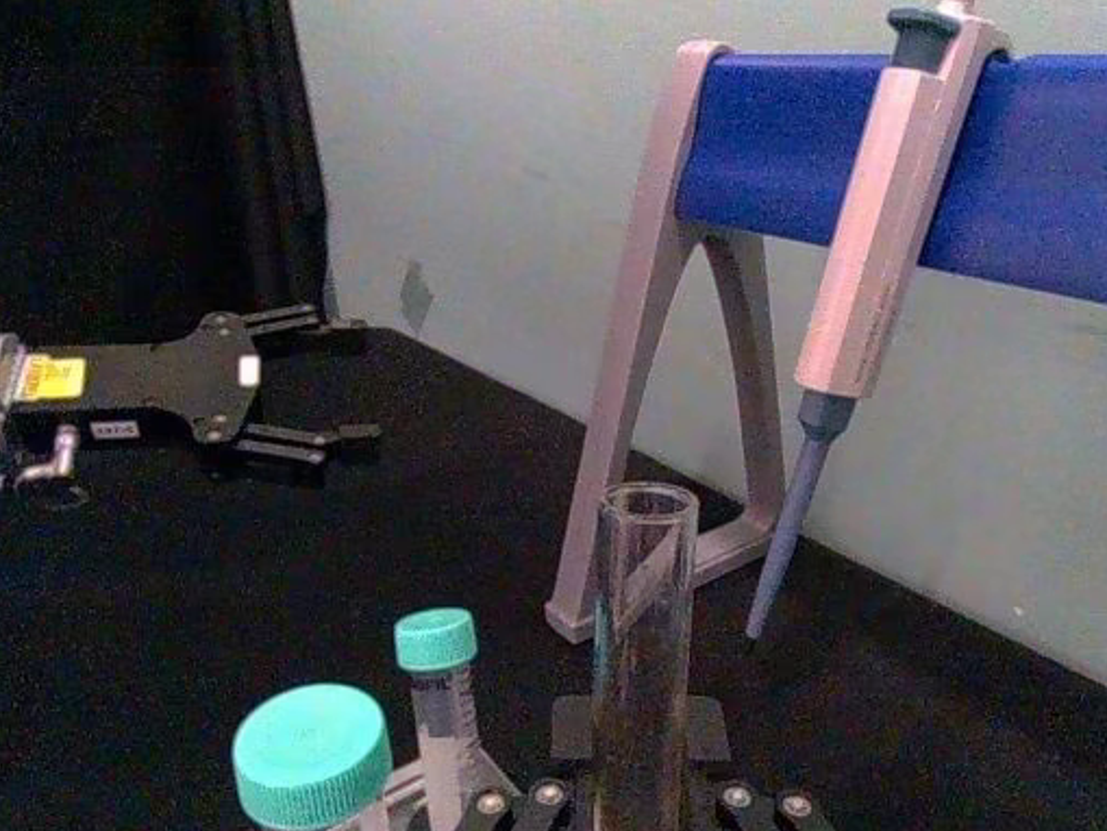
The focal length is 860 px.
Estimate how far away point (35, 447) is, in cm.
36.3
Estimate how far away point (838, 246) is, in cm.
27.2
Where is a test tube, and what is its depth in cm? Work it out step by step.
Location: (642, 814)
Opposite edges: (595, 686), (686, 690)
Size in the image = sqrt((686 - 595)^2 + (690 - 686)^2) = 91 px
Real size: about 1.5 cm
Distance from the camera = focal length * real size / size in the image = 860 * 1.5 / 91 = 14.2 cm
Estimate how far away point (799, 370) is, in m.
0.284
